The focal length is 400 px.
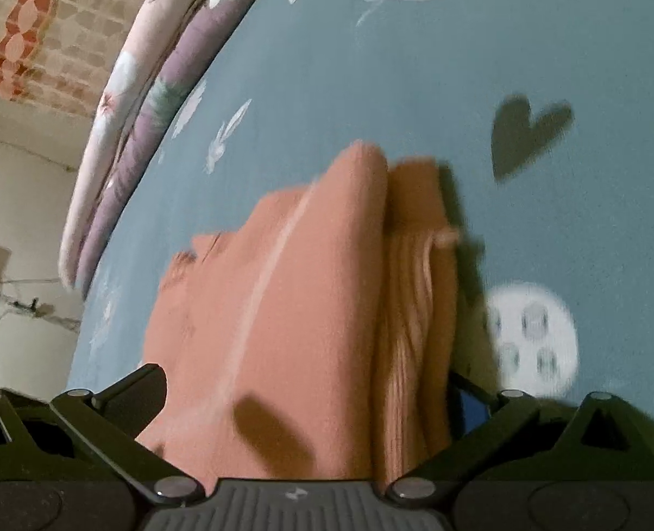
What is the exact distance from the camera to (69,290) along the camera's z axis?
5.045ft

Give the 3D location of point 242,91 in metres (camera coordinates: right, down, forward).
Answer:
(-0.109, -0.232, 0.495)

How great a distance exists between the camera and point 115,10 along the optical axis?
1844 mm

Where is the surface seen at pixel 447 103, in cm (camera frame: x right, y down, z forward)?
(6.1, -8.1, 18.4)

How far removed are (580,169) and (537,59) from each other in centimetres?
6.2

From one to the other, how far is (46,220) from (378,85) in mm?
2576

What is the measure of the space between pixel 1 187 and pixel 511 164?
9.262ft

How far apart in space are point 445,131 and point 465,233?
0.058m

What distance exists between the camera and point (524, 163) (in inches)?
5.47

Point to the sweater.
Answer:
[310,295]

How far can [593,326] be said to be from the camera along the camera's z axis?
102 millimetres

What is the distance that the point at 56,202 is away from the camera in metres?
2.210

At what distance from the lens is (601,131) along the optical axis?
0.374 ft

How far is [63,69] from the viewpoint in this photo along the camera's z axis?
6.662ft

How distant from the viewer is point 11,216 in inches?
74.76

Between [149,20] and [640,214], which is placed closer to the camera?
[640,214]

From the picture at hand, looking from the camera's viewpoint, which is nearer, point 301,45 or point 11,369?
point 301,45

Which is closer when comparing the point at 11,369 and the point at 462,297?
the point at 462,297
